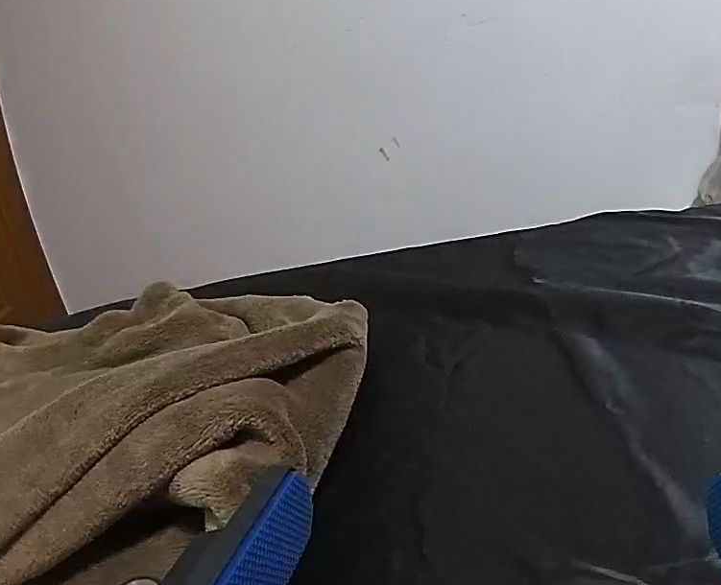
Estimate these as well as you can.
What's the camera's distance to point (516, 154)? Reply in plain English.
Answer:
Estimated at 1.51 m.
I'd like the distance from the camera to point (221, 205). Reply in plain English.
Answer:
Around 1.70 m.
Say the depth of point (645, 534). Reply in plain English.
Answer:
It's roughly 0.19 m from the lens.
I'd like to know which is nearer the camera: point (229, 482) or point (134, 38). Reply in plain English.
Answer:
Point (229, 482), by the look of it.
